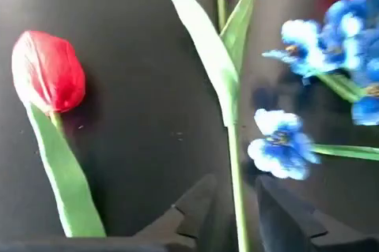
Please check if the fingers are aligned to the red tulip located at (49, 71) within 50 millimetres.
No
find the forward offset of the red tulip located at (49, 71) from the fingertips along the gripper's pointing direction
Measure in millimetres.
36 millimetres more.
